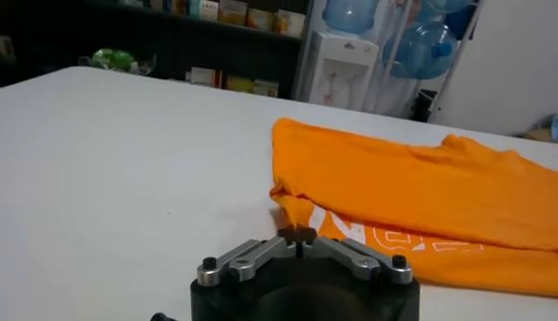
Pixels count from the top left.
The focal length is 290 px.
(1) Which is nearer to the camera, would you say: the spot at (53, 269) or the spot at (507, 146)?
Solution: The spot at (53, 269).
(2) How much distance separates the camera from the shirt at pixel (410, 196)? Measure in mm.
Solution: 358 millimeters.
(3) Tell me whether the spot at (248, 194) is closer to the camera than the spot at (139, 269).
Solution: No.
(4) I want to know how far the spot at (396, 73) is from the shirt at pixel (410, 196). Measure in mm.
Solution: 1491 millimeters.
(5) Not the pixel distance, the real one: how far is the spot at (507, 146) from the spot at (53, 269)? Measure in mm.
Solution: 782 millimeters.
